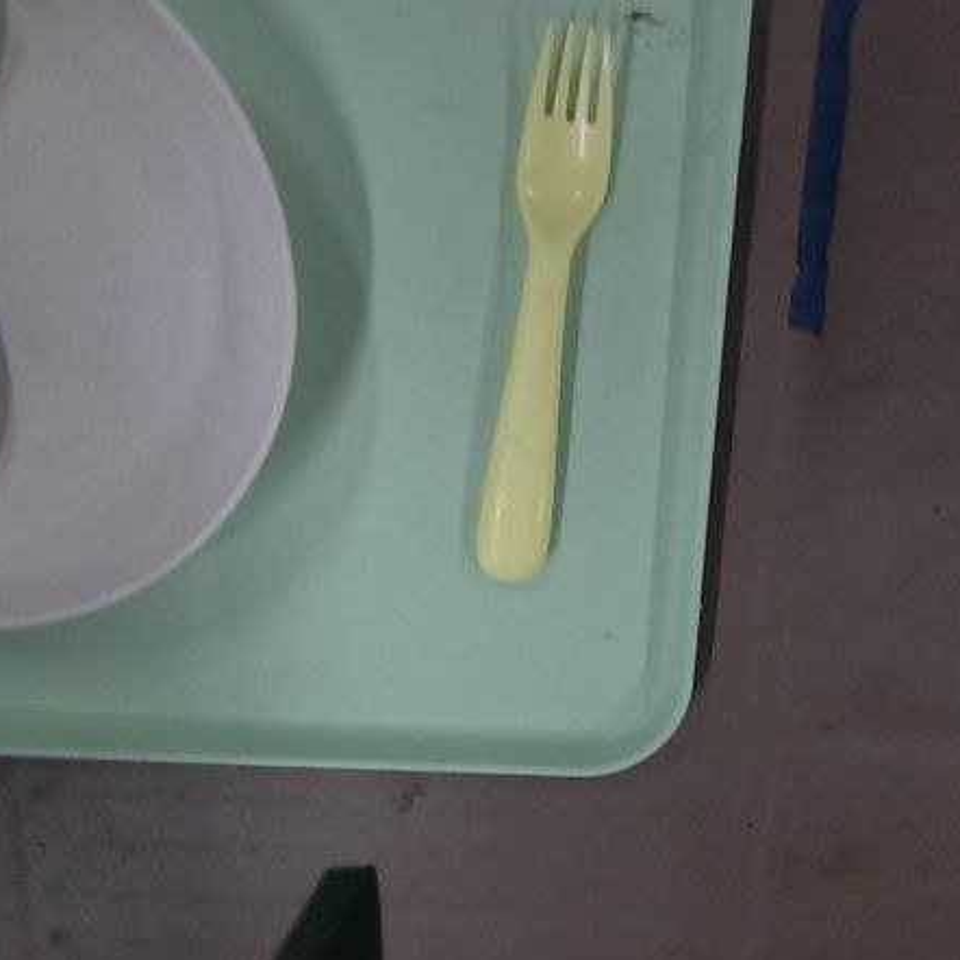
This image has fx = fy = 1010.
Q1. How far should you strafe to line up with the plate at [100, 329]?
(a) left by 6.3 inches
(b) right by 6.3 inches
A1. (a)

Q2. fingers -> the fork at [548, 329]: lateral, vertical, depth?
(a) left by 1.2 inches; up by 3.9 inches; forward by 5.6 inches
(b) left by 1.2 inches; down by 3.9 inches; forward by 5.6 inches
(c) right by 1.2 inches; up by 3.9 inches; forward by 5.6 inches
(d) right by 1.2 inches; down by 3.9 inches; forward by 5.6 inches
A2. (a)

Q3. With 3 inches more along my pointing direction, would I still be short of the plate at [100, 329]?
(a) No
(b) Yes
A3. (b)

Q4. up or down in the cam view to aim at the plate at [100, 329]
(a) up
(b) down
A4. (a)

